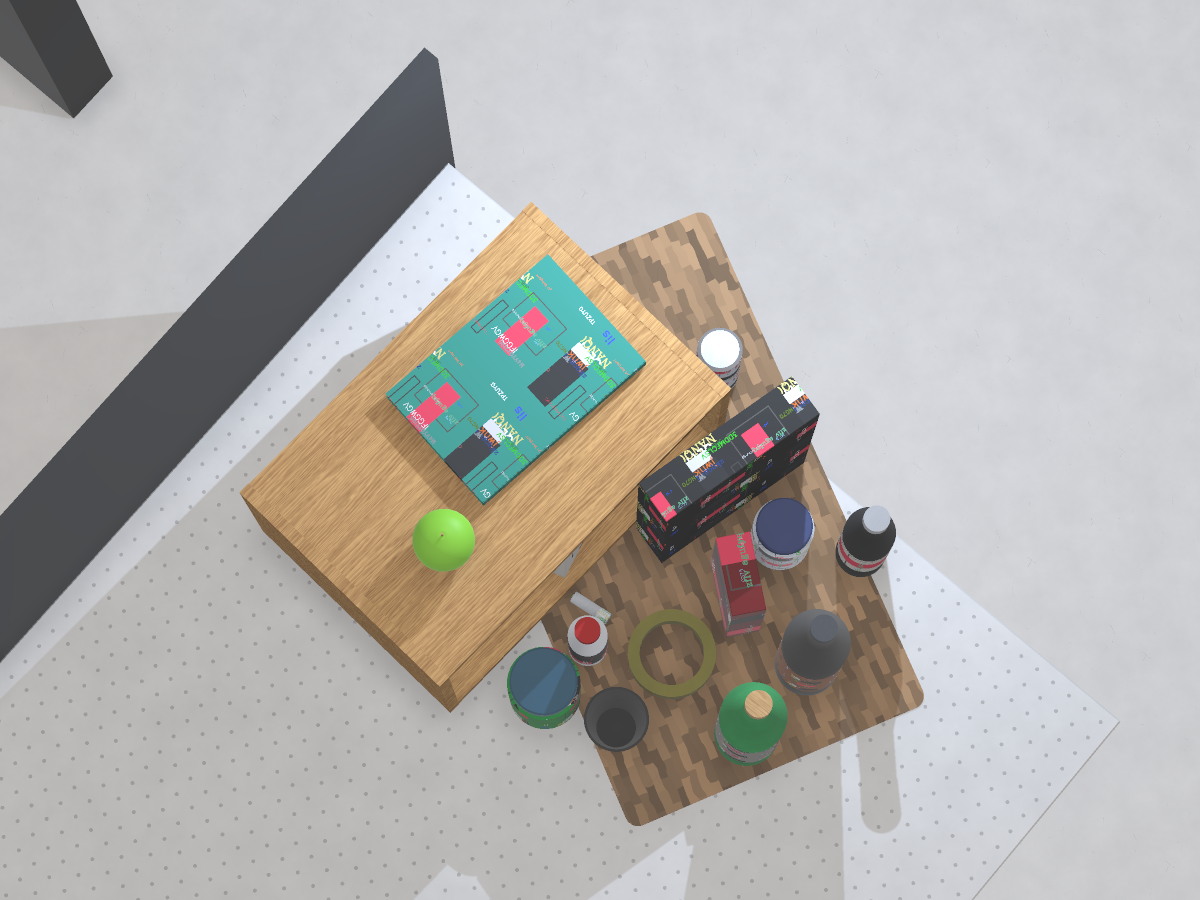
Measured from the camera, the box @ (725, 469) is 11.5 feet away.
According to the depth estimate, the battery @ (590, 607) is 12.3 feet from the camera.
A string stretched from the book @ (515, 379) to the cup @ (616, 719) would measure 1.5 feet.
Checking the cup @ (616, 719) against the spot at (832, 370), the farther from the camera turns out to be the spot at (832, 370).
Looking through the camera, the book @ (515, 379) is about 11.7 feet away.
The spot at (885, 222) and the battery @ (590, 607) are 3.5 feet apart.
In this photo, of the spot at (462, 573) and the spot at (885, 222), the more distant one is the spot at (885, 222).
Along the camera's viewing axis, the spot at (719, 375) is 12.2 feet out.
